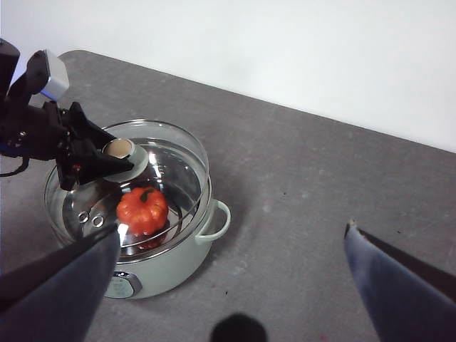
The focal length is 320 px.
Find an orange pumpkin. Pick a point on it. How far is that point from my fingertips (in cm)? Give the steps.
Where the fingertips would meet: at (233, 231), depth ≈ 13.4 cm
Orange pumpkin: at (142, 211), depth ≈ 49.8 cm
Ahead = object depth − fingertip depth = 49.8 − 13.4 = 36.4 cm
Right of the fingertips ≈ -14.2 cm
Down from the fingertips ≈ 3.8 cm
Straight-line distance = √(ahead² + right² + down²) = √(36.4² + (-14.2)² + 3.8²) = 39.3 cm
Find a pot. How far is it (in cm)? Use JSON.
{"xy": [170, 266], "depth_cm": 45.3}
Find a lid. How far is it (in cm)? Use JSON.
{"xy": [163, 171], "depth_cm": 57.4}
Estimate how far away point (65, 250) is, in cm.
10.0
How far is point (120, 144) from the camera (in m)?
0.479
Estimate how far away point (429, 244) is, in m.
0.605
